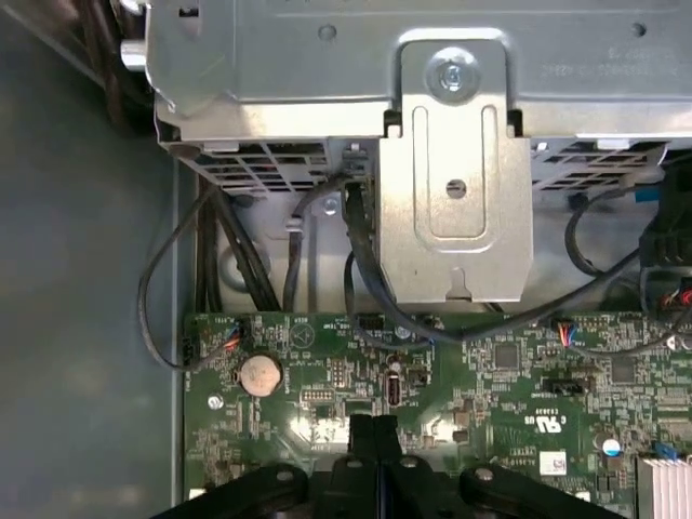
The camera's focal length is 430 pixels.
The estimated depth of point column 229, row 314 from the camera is 217 mm.
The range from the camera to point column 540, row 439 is 212 mm.
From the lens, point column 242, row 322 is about 203 mm away.
